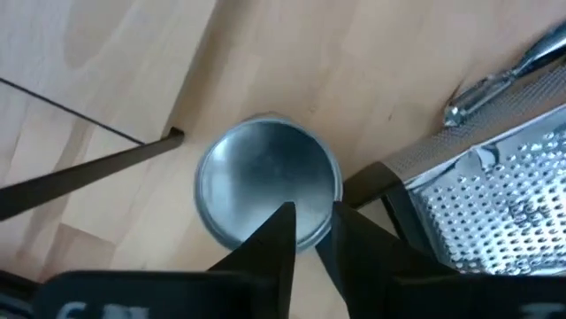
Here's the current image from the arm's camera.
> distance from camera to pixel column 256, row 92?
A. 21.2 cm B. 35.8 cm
A
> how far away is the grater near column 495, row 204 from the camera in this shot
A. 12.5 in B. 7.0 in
B
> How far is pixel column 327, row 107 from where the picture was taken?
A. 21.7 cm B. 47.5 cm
A
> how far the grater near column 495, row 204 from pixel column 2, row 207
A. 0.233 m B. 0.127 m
A
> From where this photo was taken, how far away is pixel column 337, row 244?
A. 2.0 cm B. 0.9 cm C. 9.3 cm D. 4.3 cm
C
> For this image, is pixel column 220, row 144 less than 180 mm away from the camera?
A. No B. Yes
B
